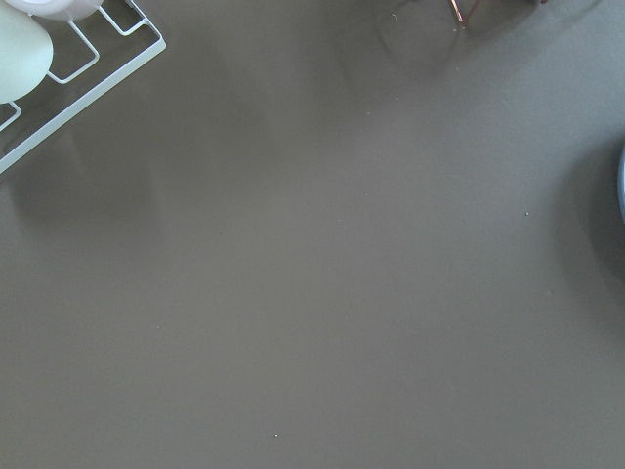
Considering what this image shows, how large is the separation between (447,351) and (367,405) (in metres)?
0.085

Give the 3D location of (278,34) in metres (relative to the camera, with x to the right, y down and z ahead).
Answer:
(-0.033, -0.196, 0.439)

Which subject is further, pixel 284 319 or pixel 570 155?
pixel 570 155

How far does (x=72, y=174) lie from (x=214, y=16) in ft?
0.658

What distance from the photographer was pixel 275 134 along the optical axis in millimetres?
424

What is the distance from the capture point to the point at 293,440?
386mm

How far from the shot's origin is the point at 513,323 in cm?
40.7

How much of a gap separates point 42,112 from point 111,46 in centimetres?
8.8

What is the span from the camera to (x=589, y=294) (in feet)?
1.358

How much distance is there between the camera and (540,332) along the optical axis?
1.336 feet

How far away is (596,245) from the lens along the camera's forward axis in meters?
0.421

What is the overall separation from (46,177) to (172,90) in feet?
0.454

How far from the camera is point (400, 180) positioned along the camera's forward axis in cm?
42.3

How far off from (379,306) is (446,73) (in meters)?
0.234

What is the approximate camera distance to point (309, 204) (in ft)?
1.364

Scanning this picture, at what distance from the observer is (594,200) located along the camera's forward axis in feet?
1.403

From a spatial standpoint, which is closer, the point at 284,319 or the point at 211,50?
the point at 284,319

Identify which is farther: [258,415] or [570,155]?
[570,155]

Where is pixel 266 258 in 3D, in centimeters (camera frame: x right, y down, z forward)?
(-4.2, 1.9, 40.7)

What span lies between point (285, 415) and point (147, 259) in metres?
0.182

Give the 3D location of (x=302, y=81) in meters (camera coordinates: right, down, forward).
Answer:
(-0.010, -0.148, 0.433)
